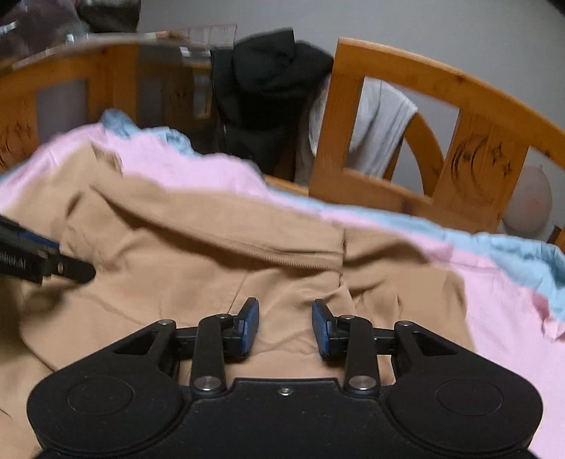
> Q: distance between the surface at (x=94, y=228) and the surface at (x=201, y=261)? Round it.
11 cm
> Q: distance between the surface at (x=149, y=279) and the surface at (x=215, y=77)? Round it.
77 cm
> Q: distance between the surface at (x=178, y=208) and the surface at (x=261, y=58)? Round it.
61 cm
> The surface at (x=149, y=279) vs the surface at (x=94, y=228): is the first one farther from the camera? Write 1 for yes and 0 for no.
0
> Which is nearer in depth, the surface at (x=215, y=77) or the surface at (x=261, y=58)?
The surface at (x=261, y=58)
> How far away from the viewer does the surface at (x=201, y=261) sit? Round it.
16 cm
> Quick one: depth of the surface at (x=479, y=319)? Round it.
21 cm
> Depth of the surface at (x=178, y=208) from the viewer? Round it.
19 cm
